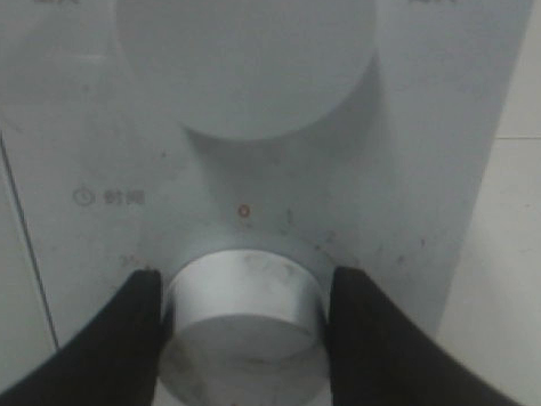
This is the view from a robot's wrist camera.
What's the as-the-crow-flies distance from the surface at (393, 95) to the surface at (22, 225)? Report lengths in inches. ~3.1in
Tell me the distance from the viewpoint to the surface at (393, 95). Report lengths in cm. The depth is 10.2cm.
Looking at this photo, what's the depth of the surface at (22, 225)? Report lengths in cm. It's about 11.8cm away.
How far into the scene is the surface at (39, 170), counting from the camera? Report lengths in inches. About 4.3in.
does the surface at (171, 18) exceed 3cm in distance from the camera yes
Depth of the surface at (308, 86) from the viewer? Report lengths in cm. 8.2cm, roughly.
